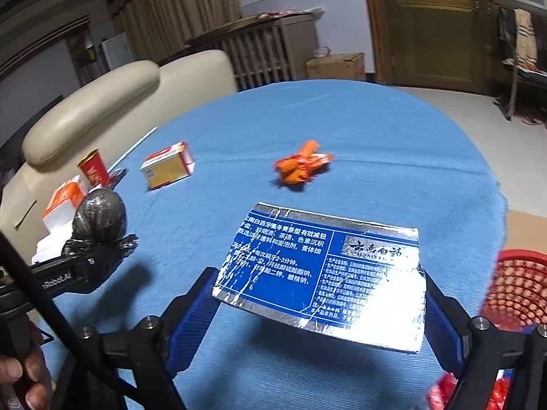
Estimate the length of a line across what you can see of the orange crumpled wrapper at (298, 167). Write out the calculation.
Real size: about 6.3 cm
Edge pixels: (279, 181), (320, 152)
Size in the image = sqrt((320 - 279)^2 + (181 - 152)^2) = 50 px
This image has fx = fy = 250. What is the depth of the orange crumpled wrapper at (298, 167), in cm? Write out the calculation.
Depth = focal length * real size / size in the image = 250 * 6.3 / 50 = 31.5 cm
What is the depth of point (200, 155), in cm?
43.9
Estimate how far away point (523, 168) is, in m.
1.11
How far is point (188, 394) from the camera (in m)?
0.14
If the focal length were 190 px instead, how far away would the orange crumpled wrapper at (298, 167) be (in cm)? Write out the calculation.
Depth = focal length * real size / size in the image = 190 * 6.3 / 50 = 23.9 cm
